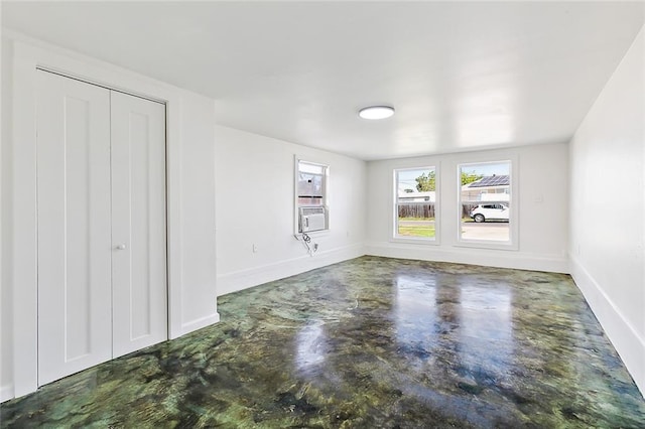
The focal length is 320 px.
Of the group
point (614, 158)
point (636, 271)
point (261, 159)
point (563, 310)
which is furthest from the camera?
point (261, 159)

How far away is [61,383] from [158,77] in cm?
243

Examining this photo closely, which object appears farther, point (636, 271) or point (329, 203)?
point (329, 203)

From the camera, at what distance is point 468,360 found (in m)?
2.50

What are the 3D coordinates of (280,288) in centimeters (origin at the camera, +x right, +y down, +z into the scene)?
(-61, 109, 469)

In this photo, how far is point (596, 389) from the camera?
2.08 meters

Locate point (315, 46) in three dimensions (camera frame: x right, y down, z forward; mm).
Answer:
(-45, -1150, 2191)

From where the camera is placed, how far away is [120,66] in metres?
2.53

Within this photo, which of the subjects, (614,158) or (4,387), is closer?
(4,387)

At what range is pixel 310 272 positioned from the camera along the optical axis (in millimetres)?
5773

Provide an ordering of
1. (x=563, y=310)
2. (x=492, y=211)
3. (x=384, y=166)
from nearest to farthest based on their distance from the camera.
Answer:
(x=563, y=310), (x=492, y=211), (x=384, y=166)

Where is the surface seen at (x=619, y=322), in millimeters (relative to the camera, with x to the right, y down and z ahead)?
(2343, 855, 2523)

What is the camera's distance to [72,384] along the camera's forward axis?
7.20 feet

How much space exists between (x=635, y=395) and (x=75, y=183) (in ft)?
13.2

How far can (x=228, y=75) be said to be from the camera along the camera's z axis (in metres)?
2.69

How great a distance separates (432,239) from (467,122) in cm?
335

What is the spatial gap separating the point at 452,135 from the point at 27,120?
189 inches

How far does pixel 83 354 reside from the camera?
93.7 inches

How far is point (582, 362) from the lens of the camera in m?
2.45

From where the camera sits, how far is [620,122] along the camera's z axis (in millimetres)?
2516

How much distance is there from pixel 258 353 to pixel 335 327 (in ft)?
2.80

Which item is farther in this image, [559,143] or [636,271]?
[559,143]

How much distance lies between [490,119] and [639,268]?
2.44m
